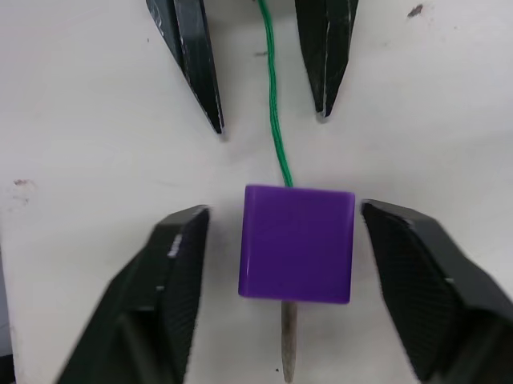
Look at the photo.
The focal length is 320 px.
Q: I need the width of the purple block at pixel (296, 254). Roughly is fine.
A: about 31 mm
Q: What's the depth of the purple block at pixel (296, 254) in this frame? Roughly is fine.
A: about 87 mm
